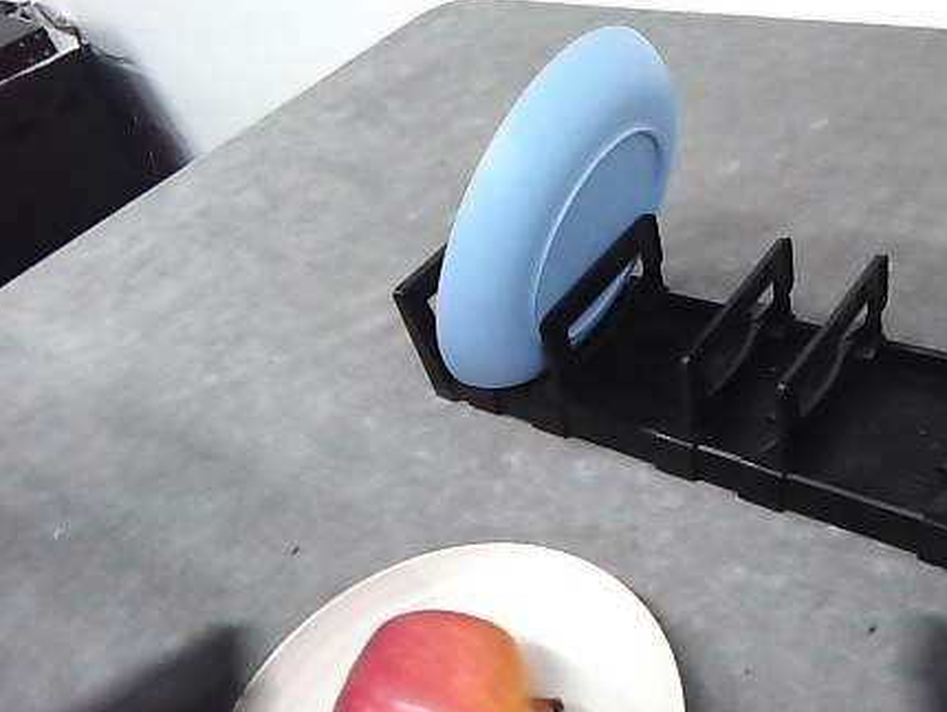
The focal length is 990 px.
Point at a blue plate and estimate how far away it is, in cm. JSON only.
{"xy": [575, 162], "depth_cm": 45.6}
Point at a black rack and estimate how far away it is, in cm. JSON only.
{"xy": [831, 422], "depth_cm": 50.3}
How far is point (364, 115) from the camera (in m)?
0.931
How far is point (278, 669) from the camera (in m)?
0.452
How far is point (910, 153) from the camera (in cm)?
67.3
